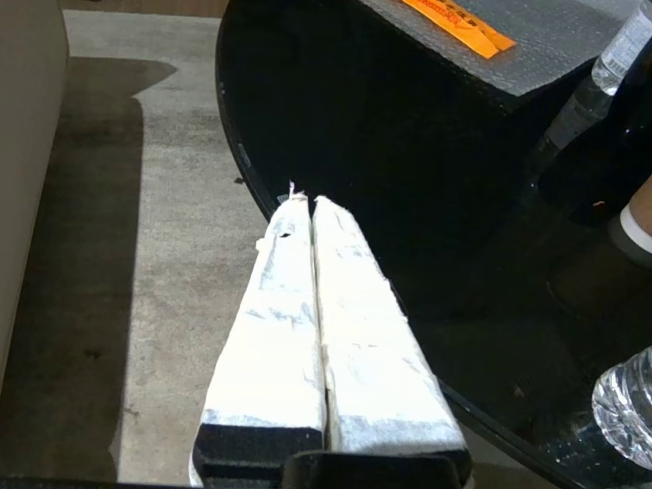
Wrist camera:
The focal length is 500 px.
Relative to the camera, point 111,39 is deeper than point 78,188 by 11 inches.
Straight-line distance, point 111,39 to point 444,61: 36 inches.
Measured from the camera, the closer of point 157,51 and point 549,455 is point 549,455.
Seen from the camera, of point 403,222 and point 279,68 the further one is point 279,68.
